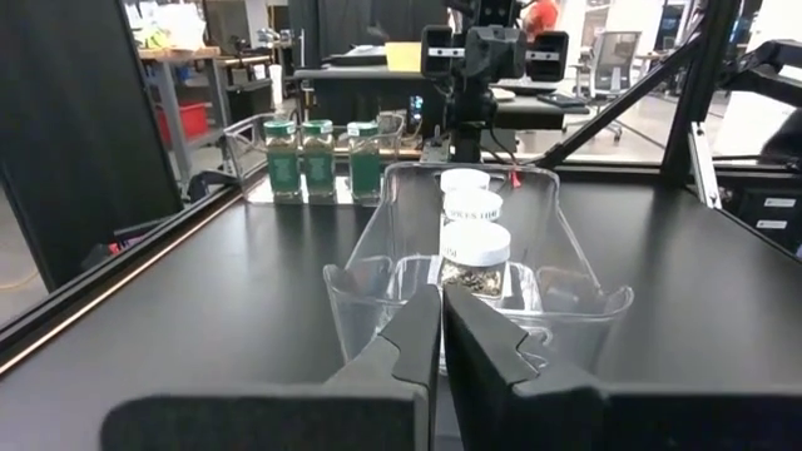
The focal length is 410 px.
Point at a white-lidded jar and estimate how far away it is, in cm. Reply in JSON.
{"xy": [474, 239], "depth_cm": 25.2}
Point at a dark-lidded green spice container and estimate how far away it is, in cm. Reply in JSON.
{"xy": [318, 139], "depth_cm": 59.0}
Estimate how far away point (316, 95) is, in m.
1.251
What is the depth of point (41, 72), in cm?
126.8
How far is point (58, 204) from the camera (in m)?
1.391
